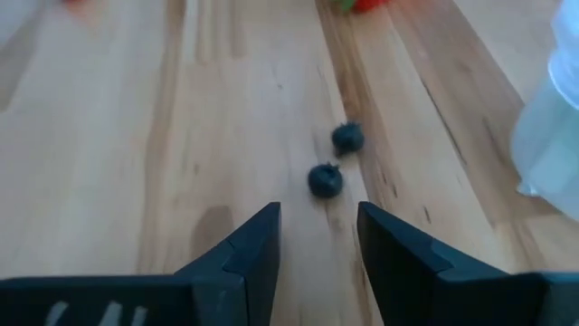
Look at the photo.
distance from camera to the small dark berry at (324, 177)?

12.0 centimeters

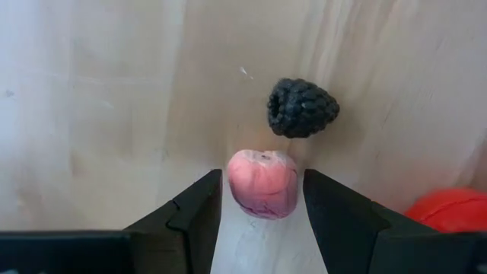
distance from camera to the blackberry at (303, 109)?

9.0 centimeters

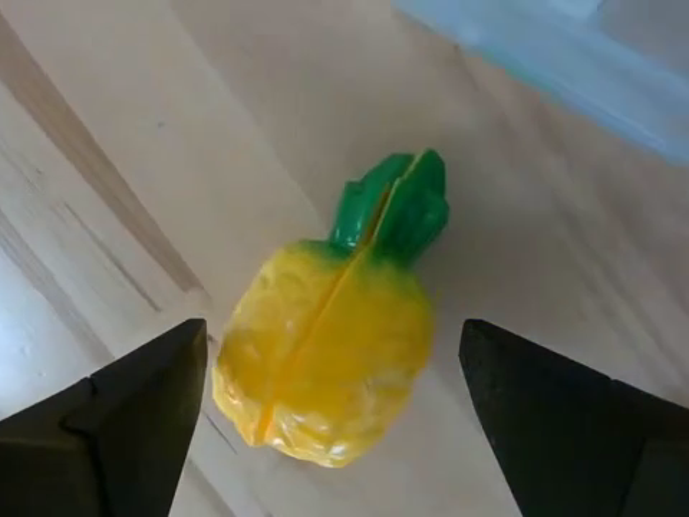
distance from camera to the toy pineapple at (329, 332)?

9.6 centimeters

